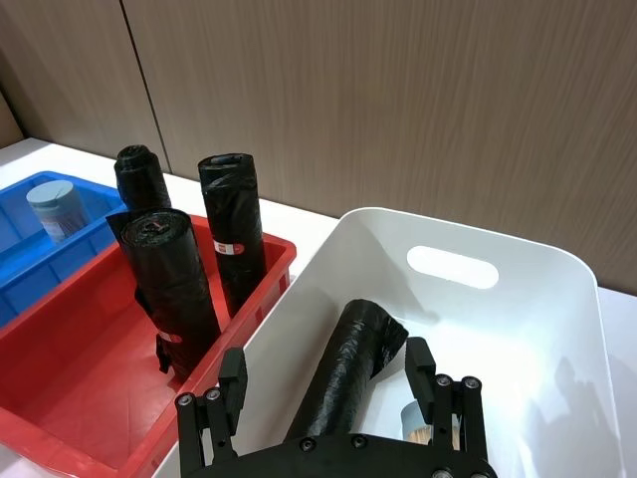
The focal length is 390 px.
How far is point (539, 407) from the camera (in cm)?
29.8
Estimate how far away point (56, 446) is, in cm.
24.0
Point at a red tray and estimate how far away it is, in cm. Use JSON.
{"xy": [87, 410], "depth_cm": 32.9}
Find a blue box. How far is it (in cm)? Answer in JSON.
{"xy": [34, 264], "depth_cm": 37.5}
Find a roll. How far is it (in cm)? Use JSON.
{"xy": [226, 174], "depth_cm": 31.5}
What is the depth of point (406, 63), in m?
0.390
